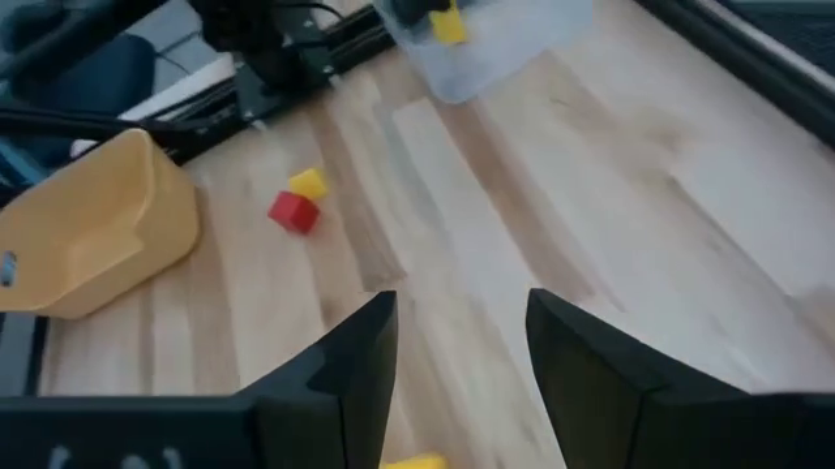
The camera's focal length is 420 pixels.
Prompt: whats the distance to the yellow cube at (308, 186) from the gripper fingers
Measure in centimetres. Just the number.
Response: 35.0

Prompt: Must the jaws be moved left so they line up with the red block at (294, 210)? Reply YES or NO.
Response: YES

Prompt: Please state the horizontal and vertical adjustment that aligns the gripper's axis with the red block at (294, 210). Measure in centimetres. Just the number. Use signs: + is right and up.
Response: [-13.5, -6.1]

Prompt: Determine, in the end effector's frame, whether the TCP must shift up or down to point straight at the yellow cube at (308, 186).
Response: down

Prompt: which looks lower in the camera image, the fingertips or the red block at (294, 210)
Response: the fingertips

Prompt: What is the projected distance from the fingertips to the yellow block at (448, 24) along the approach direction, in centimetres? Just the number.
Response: 41.7

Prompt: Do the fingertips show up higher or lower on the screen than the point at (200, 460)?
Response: higher

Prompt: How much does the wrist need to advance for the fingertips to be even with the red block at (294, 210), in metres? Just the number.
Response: 0.288

